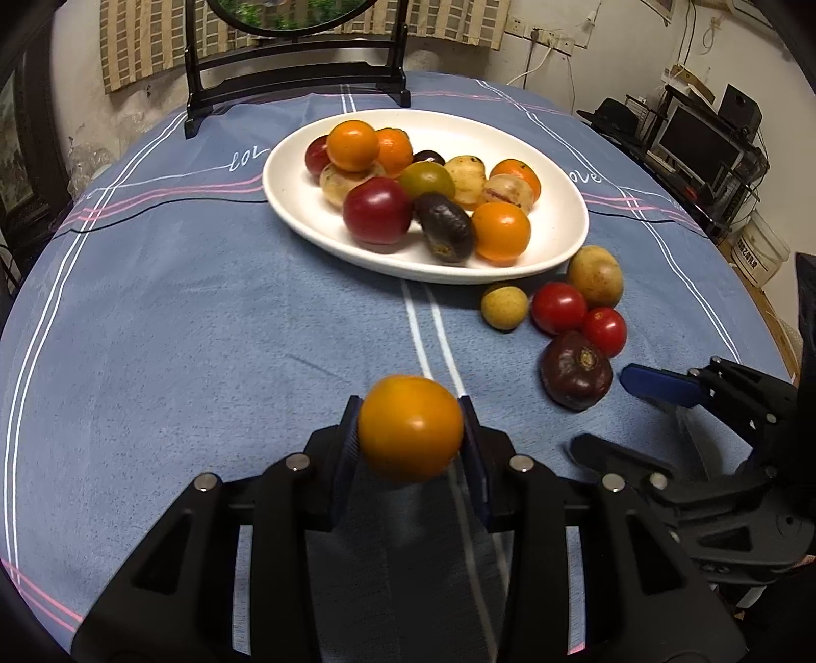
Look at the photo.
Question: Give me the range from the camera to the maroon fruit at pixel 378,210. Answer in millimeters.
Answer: 164

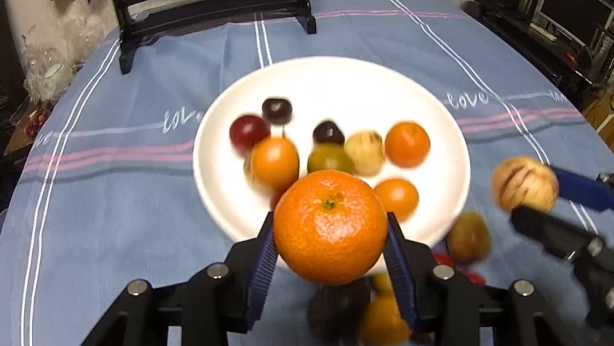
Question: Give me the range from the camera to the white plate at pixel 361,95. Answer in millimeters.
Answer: 326

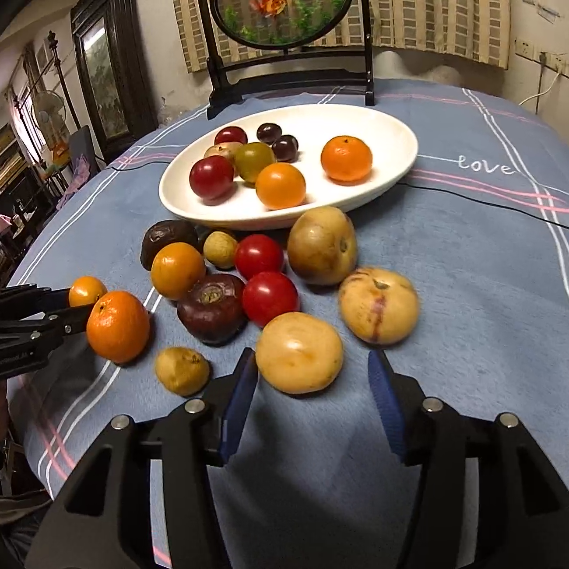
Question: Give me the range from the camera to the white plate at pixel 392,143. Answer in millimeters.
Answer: 236

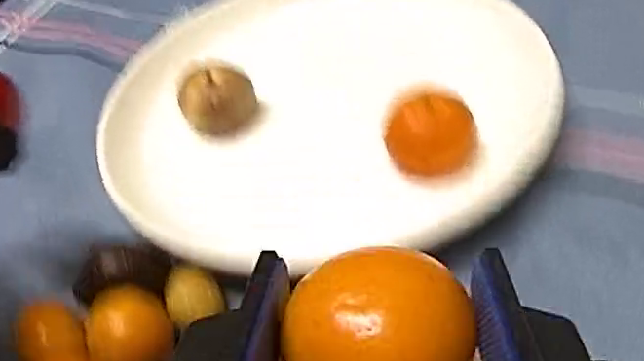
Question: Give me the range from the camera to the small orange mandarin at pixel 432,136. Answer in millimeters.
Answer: 278

